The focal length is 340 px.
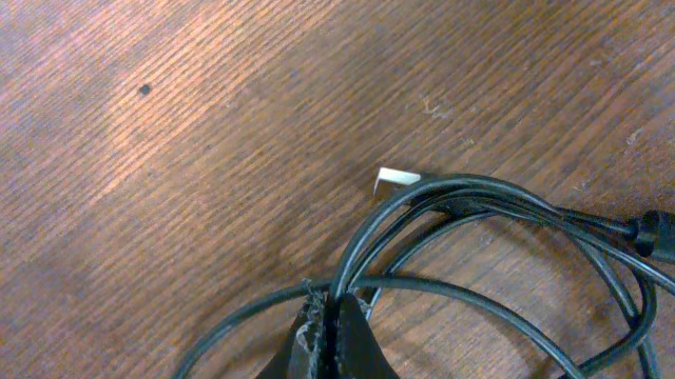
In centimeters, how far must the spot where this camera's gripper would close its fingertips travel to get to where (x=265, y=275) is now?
3.1

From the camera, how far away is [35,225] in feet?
0.395

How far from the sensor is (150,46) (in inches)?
5.00

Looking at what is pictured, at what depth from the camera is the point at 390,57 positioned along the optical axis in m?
0.123

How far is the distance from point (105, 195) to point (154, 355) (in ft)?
0.190

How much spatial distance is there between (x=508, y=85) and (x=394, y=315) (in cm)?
8.8

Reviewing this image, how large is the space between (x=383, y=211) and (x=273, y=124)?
0.051 meters

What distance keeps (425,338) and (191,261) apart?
3.23 inches

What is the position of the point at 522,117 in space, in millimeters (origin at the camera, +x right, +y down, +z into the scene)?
(64, -25, 118)

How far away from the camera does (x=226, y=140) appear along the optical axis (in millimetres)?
121

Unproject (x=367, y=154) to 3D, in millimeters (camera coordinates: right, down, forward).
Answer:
(10, -12, 119)

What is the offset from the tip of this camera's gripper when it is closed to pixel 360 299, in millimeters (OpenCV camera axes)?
(8, 2, 16)

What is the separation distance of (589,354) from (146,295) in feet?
0.479

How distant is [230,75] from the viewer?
0.124 meters

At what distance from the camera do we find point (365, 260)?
10.9 cm

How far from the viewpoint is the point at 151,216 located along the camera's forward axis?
11.9 centimetres

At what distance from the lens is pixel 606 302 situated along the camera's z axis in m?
0.109

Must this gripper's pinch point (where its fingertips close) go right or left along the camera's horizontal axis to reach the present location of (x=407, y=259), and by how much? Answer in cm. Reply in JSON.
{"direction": "right", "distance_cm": 2.4}

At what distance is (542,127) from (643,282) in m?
0.057

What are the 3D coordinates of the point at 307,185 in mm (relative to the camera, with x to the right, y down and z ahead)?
(-11, -1, 118)

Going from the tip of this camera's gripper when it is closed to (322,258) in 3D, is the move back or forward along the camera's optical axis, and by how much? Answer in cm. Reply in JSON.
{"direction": "forward", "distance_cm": 2.0}

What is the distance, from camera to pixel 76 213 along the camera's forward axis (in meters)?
0.120
